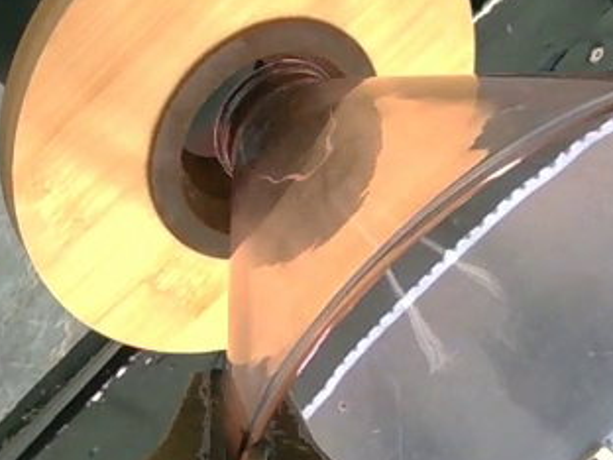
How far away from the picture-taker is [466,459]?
0.570ft

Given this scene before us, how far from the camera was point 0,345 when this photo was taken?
1.201 ft

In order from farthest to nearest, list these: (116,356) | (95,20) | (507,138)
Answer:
(116,356), (95,20), (507,138)

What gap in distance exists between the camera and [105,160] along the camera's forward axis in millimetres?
176

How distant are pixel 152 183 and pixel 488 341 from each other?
79 millimetres

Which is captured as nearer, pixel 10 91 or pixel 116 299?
pixel 10 91

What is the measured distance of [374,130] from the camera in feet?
0.445

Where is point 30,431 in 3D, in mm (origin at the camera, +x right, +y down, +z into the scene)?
(-135, 99, 402)

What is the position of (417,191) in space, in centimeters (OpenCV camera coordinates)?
(1.4, -0.5, 10.8)

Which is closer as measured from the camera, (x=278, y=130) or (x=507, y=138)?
(x=507, y=138)

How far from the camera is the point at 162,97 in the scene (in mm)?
176

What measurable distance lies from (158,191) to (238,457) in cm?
9.7

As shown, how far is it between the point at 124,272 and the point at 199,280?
21mm

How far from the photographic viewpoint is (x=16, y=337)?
368 mm

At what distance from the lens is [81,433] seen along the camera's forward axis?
42.0 centimetres

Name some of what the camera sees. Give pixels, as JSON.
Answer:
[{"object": "light-brown wooden ring collar", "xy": [189, 138]}]

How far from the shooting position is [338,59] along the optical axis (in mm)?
195

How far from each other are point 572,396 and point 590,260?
0.029m
